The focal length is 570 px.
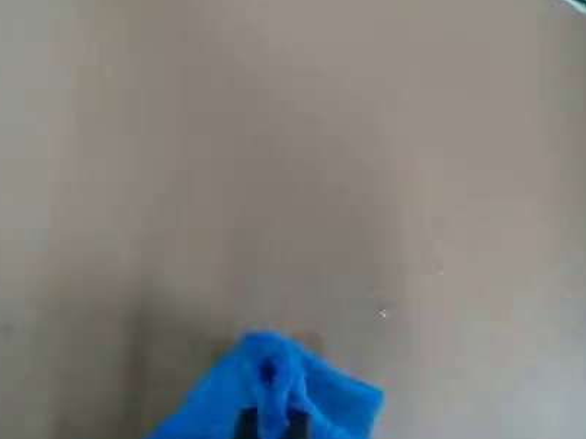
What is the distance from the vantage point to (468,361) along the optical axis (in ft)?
0.902

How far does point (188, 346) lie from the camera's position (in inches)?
7.90

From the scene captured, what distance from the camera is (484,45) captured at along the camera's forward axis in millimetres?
353

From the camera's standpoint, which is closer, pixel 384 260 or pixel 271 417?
pixel 271 417

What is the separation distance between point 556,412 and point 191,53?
26.4cm

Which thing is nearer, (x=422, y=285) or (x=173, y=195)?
(x=173, y=195)

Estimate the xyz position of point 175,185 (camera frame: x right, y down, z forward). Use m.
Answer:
(-0.044, -0.013, 0.216)

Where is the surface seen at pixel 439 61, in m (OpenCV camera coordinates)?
(0.083, -0.089, 0.324)

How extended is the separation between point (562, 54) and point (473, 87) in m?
0.116

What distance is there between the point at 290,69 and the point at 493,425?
200 mm

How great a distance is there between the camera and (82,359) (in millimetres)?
181

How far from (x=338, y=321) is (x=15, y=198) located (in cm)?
13.2

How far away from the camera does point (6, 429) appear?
0.164m

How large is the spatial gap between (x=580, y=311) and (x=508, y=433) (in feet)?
0.342

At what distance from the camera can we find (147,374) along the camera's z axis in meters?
0.191

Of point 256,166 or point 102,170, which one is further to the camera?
point 256,166

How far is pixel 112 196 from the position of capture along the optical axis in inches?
7.93

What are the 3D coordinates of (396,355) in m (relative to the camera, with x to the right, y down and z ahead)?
(0.047, 0.062, 0.251)

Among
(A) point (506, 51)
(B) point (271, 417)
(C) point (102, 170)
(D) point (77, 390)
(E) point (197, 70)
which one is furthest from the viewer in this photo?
(A) point (506, 51)

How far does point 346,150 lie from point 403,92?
5.8 centimetres

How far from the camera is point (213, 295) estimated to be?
0.693 ft

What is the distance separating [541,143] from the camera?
36.0 cm

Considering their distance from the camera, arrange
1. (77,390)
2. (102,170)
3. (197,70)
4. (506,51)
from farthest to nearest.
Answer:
(506,51) → (197,70) → (102,170) → (77,390)
